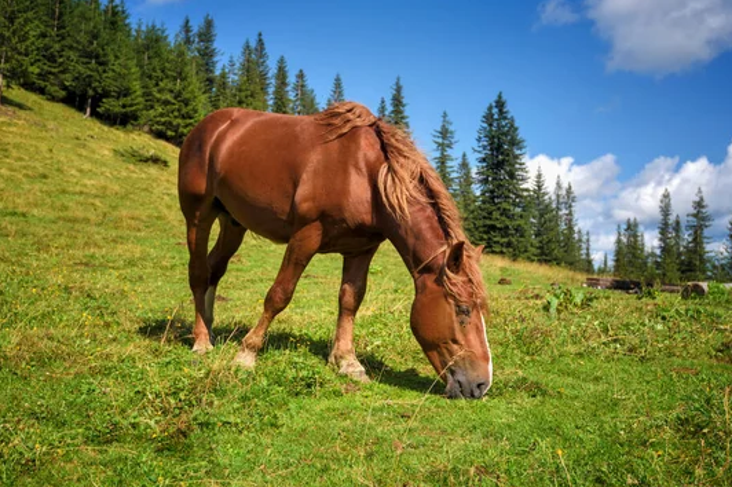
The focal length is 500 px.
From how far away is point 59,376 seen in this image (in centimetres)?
477

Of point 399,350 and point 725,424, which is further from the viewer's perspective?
point 399,350

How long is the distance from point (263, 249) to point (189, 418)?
17.7 metres

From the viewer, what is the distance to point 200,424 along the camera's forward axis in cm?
380

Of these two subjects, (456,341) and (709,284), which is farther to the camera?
(709,284)

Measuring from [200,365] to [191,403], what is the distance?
860 millimetres

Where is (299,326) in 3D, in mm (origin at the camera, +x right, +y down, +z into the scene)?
(-1068, 1330, 7980)

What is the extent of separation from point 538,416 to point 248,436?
2.44 m

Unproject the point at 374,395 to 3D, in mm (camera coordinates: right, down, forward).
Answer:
(87, 1472, 4837)

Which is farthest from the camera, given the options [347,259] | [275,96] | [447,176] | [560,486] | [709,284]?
[275,96]

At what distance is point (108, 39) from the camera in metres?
57.0

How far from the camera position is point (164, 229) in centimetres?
2159

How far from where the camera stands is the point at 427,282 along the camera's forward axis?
4.85 m

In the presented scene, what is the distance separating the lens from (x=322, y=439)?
12.3ft

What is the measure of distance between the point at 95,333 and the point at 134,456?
397 cm

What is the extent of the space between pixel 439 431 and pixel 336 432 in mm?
809

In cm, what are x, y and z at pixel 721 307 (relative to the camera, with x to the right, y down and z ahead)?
(775, 139, 1086)

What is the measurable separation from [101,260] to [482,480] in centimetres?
1455

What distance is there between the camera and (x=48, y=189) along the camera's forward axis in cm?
2360

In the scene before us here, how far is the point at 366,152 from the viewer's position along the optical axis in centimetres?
531

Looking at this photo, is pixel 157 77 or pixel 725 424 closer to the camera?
pixel 725 424

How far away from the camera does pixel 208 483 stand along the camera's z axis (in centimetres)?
302

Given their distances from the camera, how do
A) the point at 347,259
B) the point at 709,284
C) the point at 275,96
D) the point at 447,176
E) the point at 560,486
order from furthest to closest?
1. the point at 275,96
2. the point at 447,176
3. the point at 709,284
4. the point at 347,259
5. the point at 560,486
